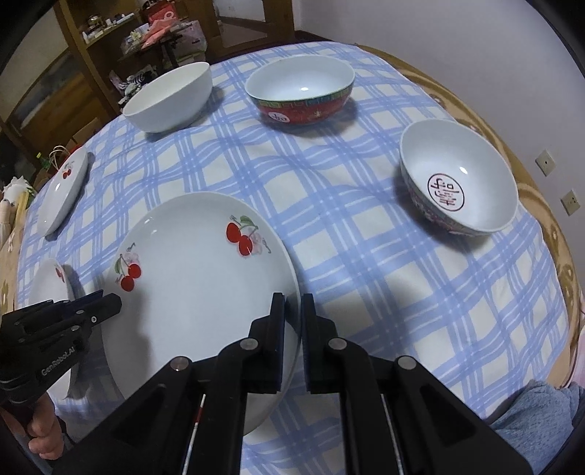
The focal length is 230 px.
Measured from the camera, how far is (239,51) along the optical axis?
136.1 centimetres

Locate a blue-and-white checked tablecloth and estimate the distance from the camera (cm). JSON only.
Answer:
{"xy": [329, 205], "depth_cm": 16.7}

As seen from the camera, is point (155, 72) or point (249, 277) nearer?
point (249, 277)

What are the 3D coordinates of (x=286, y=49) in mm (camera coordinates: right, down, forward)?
(-11, -375, 318)

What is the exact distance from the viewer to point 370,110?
0.222m

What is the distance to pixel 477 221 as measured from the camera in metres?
0.149

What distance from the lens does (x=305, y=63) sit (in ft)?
0.672

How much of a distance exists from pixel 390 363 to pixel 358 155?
184 mm

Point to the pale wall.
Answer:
[475,37]

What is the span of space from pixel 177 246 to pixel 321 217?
0.120m

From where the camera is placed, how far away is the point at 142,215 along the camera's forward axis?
0.644ft

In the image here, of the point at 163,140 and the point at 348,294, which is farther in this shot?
the point at 163,140

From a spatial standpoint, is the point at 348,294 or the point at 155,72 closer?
the point at 348,294

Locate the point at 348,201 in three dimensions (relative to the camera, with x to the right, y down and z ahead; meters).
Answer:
(0.043, -0.031, 0.167)

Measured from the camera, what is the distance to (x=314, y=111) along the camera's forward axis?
0.587 ft

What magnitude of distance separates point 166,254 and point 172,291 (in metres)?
0.032

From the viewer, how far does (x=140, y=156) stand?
23.0cm

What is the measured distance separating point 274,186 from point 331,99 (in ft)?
0.311

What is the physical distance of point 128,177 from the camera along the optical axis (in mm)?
218
